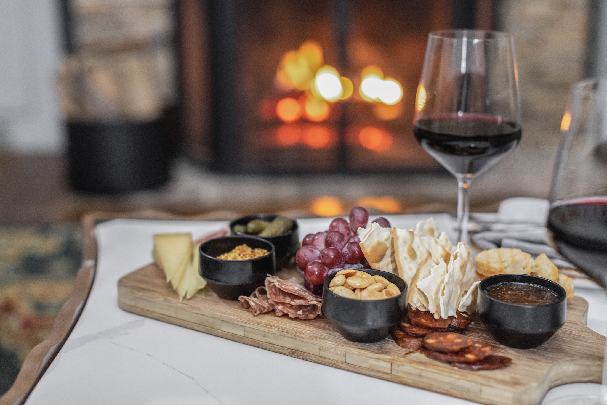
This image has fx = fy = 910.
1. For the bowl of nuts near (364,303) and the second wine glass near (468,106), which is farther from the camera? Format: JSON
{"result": "second wine glass"}
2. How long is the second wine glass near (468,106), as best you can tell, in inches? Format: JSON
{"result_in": 8.2}
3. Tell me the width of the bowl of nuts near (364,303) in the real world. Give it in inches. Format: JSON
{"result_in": 2.8}
